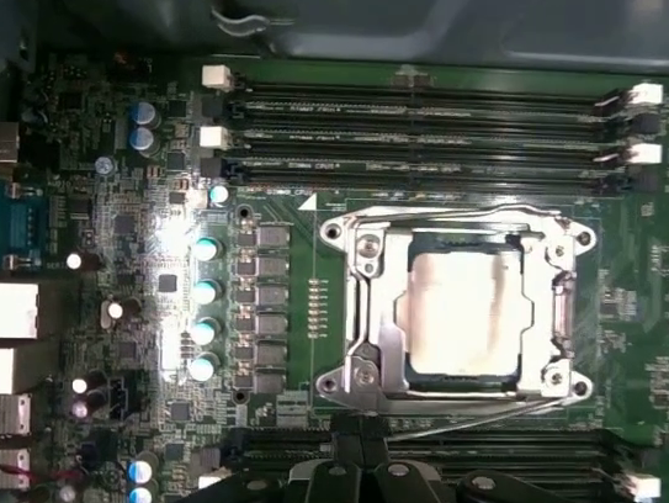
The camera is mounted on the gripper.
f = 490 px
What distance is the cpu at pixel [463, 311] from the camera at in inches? 6.9
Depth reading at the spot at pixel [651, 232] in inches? 7.4
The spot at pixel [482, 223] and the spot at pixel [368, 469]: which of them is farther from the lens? spot at pixel [482, 223]
